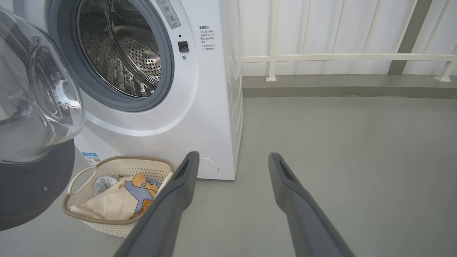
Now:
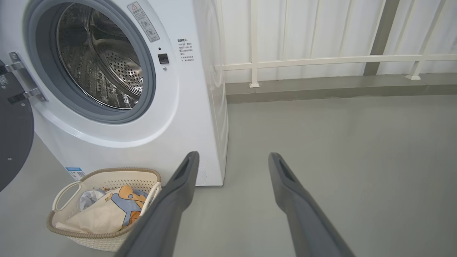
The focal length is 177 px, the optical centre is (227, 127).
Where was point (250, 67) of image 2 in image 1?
[268, 61]
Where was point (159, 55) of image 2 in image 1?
[179, 43]
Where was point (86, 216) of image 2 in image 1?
[100, 201]
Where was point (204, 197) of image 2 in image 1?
[214, 191]
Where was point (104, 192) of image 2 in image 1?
[118, 179]
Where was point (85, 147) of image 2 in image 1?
[101, 134]
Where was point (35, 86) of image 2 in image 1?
[55, 71]
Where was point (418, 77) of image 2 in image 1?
[448, 79]
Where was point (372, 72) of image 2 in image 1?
[397, 71]
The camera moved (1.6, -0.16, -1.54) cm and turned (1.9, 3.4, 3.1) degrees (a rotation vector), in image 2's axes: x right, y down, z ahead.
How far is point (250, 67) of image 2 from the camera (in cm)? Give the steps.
Same point in image 1: (268, 61)
Lens distortion: small
Corrected for the turn = (268, 61) rotated by (-1.9, -3.4, -3.1) degrees = (253, 67)
Disparity in x = 253 − 250 = 3 px, too small to triangulate
Depth ≈ 116.2 cm
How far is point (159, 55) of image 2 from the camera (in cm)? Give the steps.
Same point in image 1: (179, 43)
Lens distortion: small
Corrected for the turn = (179, 43) rotated by (-1.9, -3.4, -3.1) degrees = (164, 52)
Disparity in x = 164 − 159 = 5 px, too small to triangulate
Depth ≈ 39.2 cm
